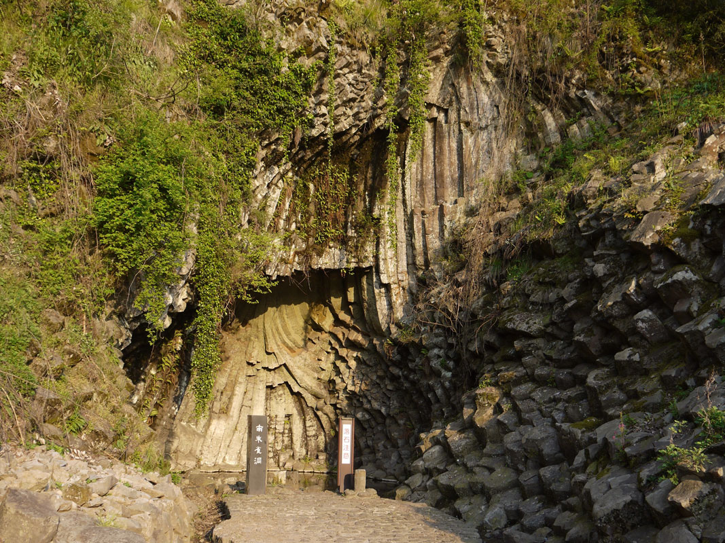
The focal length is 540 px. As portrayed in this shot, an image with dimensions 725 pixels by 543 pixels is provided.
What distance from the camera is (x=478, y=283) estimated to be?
1099 centimetres

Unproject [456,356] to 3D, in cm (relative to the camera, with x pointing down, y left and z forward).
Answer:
(174, -195, 1108)

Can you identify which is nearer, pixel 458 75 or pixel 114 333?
pixel 114 333

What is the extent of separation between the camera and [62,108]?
322 inches

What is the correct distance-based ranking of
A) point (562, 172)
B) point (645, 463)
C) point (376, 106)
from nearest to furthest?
point (645, 463)
point (562, 172)
point (376, 106)

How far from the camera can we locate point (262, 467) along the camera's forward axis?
33.4 feet

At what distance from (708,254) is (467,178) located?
712cm

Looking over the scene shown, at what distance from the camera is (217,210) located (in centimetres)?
1080

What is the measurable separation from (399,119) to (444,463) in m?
8.55

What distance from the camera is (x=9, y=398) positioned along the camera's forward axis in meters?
5.94

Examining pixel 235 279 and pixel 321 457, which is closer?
pixel 235 279

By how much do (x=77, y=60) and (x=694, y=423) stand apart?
972 cm

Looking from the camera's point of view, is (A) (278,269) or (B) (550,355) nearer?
(B) (550,355)

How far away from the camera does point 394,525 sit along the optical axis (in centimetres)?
675

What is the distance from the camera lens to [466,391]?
1025 centimetres

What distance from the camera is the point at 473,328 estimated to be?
10648 millimetres

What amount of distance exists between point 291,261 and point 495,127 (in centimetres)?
615

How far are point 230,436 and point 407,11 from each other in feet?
38.5

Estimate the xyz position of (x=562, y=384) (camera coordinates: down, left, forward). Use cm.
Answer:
(169, -298, 801)

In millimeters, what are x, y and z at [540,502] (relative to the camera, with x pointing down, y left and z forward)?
(2795, -2151, 6492)

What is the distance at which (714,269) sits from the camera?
657cm

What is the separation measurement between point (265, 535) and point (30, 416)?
10.1ft

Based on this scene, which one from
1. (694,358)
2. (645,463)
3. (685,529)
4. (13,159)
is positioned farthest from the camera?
(13,159)
